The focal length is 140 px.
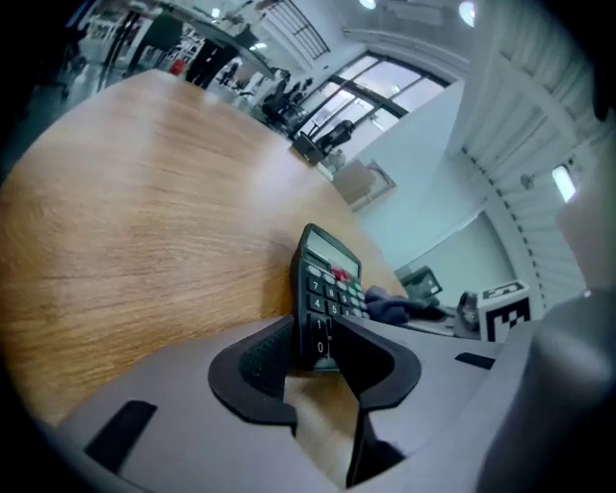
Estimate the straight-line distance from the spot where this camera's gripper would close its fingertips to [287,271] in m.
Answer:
0.069

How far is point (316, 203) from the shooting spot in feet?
1.315

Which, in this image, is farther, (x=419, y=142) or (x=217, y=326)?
(x=419, y=142)

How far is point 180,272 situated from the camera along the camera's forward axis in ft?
0.267

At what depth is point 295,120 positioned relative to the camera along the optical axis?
3793 millimetres

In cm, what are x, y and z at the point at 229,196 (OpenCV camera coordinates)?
(-10.2, -5.9, 16.1)

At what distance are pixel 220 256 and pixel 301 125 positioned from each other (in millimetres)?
5134

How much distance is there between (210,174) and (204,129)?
153 millimetres

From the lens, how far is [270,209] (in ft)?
0.706

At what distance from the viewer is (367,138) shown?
283.8cm

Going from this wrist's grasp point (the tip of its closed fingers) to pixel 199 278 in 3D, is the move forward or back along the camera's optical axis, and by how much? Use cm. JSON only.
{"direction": "back", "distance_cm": 2.0}

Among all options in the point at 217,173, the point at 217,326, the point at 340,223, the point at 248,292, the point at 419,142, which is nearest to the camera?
the point at 217,326

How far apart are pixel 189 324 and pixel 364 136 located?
13.264 ft

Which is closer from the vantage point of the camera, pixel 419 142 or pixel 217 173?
pixel 217 173

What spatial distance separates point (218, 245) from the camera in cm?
11.7

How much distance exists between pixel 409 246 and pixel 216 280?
2866 mm

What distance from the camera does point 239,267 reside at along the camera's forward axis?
0.121 m

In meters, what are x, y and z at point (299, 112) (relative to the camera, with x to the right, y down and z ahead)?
(-0.396, -4.232, 3.696)

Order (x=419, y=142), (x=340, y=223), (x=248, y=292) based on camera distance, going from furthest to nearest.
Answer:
(x=419, y=142) → (x=340, y=223) → (x=248, y=292)

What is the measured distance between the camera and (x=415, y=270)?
7.727 feet

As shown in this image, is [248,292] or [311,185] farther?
[311,185]

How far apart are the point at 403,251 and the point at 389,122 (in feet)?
9.724

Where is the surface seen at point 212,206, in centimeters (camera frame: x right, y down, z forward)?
(-10.5, -4.0, 13.3)

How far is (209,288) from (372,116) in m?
4.396

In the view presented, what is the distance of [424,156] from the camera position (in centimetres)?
203.3

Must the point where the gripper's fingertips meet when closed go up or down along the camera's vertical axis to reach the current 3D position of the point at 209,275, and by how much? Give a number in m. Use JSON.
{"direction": "up", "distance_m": 0.030}

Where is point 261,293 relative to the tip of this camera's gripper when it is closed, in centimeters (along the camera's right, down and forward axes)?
(-5.3, -1.0, 1.3)
